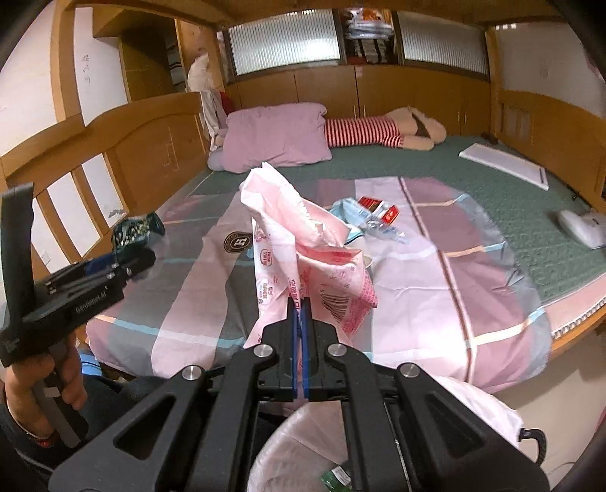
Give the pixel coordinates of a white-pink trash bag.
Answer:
[310, 449]

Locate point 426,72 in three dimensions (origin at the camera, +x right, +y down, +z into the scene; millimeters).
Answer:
(834, -1145, 1048)

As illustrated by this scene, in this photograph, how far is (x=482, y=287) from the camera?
32.0cm

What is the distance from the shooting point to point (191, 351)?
32.4 cm

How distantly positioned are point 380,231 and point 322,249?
406 mm

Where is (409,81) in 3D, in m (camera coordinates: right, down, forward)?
(0.715, -1.069, 1.117)

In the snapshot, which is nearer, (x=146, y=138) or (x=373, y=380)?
(x=373, y=380)

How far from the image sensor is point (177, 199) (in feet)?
2.885

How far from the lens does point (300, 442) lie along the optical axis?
0.689ft

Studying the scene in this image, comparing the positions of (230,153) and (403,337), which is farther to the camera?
(230,153)

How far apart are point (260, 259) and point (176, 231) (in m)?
0.631

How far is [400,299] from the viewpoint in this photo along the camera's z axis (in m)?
0.347

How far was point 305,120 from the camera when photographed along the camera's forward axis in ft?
3.362

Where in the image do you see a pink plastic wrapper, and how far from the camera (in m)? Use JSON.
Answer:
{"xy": [303, 242], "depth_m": 0.133}

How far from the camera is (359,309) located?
14.4 centimetres

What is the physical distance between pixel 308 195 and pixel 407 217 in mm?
304

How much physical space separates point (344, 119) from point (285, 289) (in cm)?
124.0

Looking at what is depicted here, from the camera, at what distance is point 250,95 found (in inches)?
51.25

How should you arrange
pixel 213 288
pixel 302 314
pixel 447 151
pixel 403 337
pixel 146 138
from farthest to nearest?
pixel 447 151 > pixel 146 138 > pixel 213 288 > pixel 403 337 > pixel 302 314
